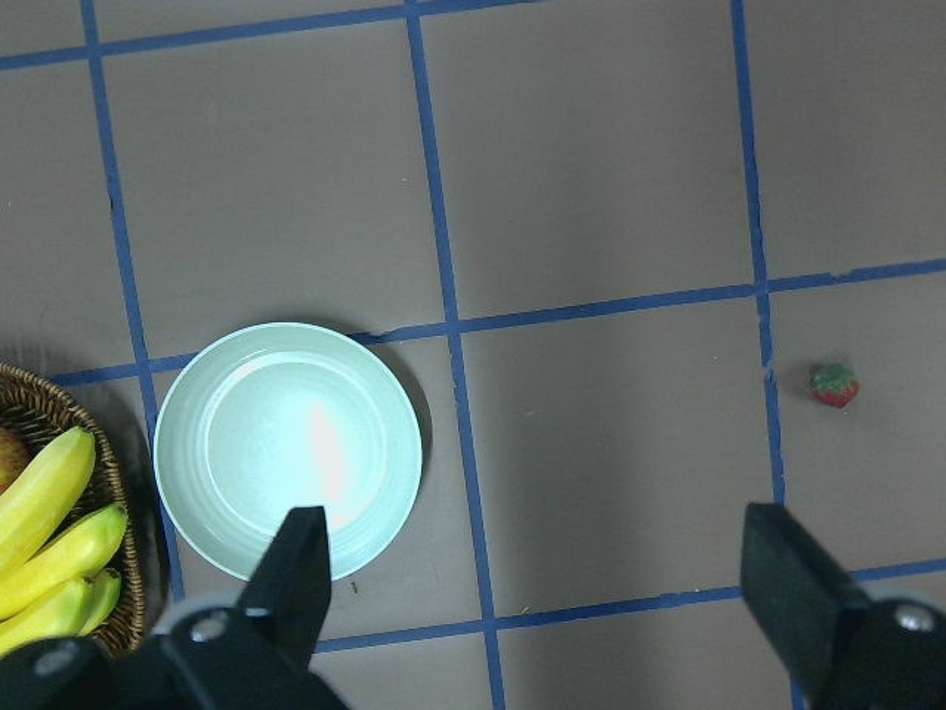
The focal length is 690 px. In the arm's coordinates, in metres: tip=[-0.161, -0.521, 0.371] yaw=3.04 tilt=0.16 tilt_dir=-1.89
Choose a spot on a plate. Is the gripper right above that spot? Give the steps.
Plate: at (284, 417)
Spot straight below the gripper: (495, 378)
Offset right in the picture ≈ -0.159 m
Offset up in the picture ≈ -0.027 m
Picture right, in the arm's axes = (cos(yaw), sin(yaw)) = (cos(3.04), sin(3.04)) = (-0.995, 0.101)
Picture up, in the arm's axes = (-sin(yaw), cos(yaw)) = (-0.101, -0.995)
Move = offset right × picture right + offset up × picture up = -0.159 × (-0.995, 0.101) + (-0.027) × (-0.101, -0.995) = (0.161, 0.011) m
Goal = tip + move = (-0.161, -0.521) + (0.161, 0.011) = (0.000, -0.510) m
Distance to move = √(0.161² + 0.011²) = 0.161 m
Lined up (within 0.02 m)? 0.161 ≥ 0.02, so no
